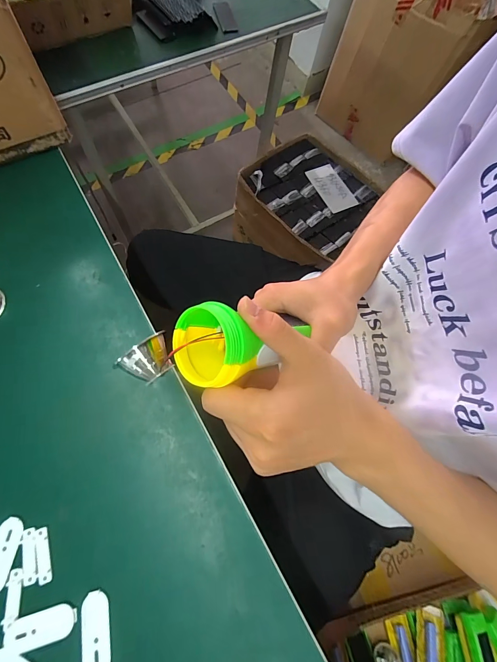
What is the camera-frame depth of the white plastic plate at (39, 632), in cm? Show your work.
Opposite edges: (3, 642), (76, 617)
Actual size parallel to the image plane ≈ 5.8 cm
Apparent size = √((76 - 3)² + (642 - 617)²) = 77 px
Focal length ≈ 310 px
Distance = focal length · actual size / apparent size = 310 · 5.8 / 77 = 23.4 cm
